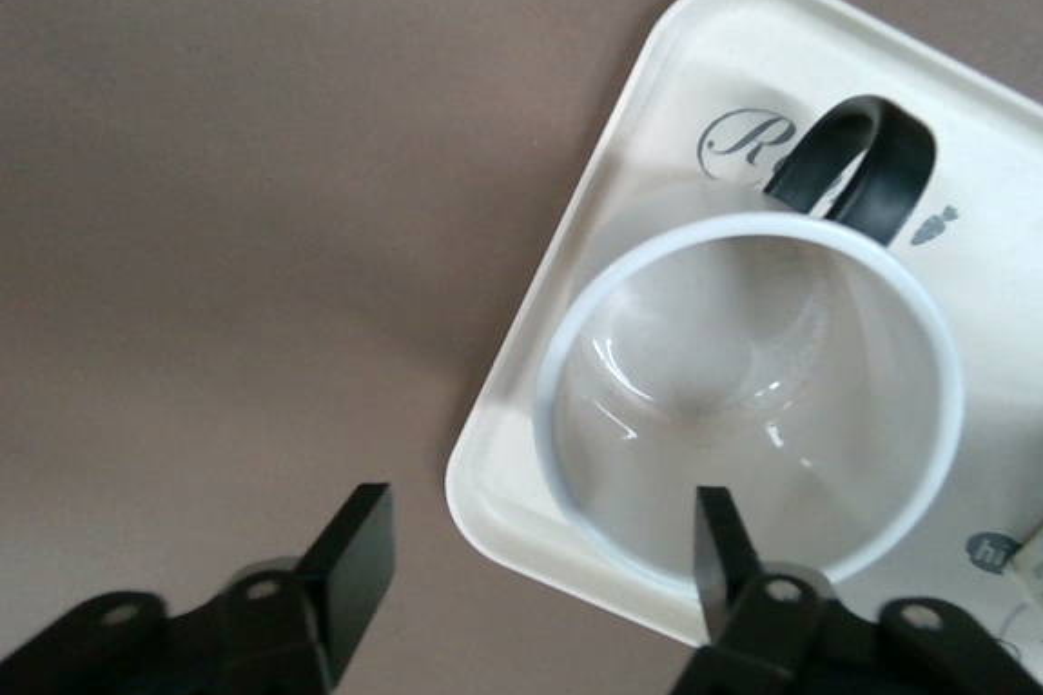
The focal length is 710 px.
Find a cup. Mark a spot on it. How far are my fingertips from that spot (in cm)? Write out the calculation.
Where the fingertips would meet: pixel (542, 538), depth ≈ 16.4 cm
Cup: pixel (744, 345), depth ≈ 24.2 cm
Ahead = object depth − fingertip depth = 24.2 − 16.4 = 7.8 cm
Right of the fingertips ≈ 6.5 cm
Down from the fingertips ≈ -3.7 cm
Straight-line distance = √(ahead² + right² + down²) = √(7.8² + 6.5² + (-3.7)²) = 10.8 cm
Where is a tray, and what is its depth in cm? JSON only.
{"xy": [1029, 238], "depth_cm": 23.0}
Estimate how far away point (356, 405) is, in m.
0.259
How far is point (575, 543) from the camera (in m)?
0.264
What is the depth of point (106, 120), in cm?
23.5
